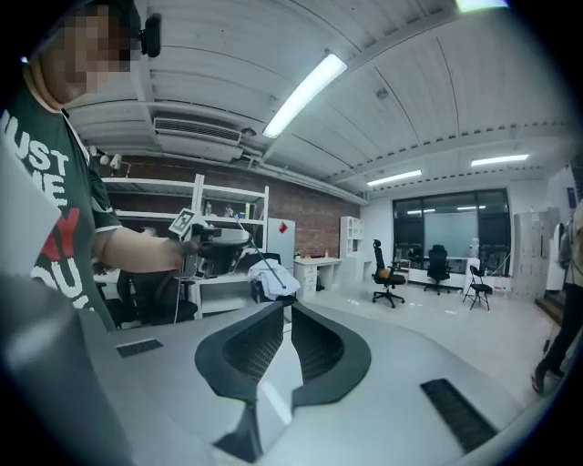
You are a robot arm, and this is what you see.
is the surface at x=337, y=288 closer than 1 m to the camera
No.
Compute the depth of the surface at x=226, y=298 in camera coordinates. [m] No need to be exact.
Approximately 2.1 m.
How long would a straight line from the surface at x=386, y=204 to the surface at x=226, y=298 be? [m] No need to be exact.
Approximately 5.2 m.
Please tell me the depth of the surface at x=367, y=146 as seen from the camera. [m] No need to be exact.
Approximately 2.1 m.
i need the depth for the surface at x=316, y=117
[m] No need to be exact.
Approximately 1.6 m.
